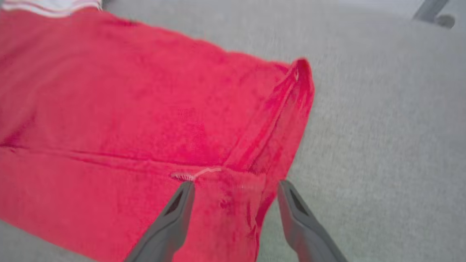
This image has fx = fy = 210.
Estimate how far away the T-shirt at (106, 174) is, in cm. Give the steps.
True size ≈ 24.3 cm
Endpoints: (84, 255), (149, 25)
Apparent size = sqrt((149 - 84)^2 + (255 - 25)^2) = 239 px
Distance from the camera = focal length * true size / apparent size = 210 * 24.3 / 239 = 21.4 cm
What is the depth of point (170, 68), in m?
0.217
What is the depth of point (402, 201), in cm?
16.7
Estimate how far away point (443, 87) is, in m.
0.209
